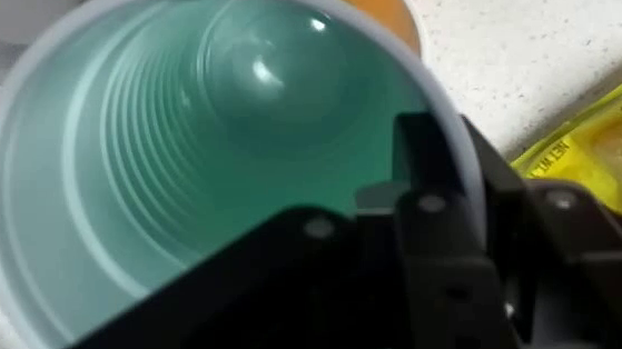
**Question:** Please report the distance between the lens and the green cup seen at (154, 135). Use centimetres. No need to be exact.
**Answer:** 21 cm

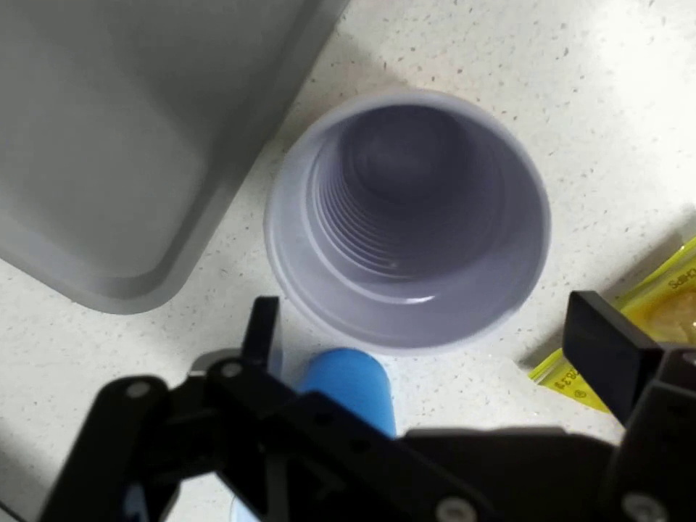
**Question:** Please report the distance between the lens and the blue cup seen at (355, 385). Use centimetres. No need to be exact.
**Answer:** 31 cm

